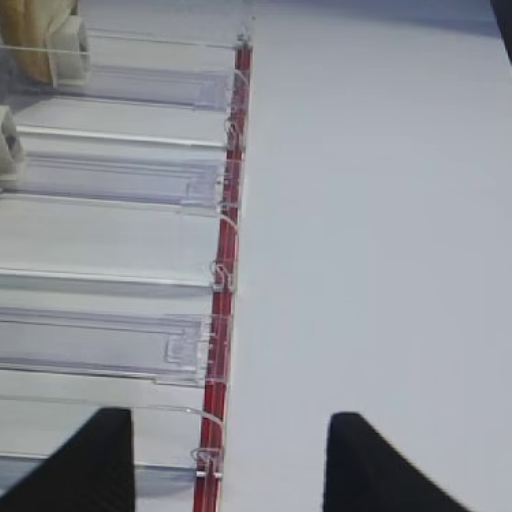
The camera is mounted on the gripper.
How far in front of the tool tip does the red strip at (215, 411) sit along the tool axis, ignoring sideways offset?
That'd be 17.2 centimeters.
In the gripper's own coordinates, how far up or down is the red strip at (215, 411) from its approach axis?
You'd move 9.5 centimeters down.
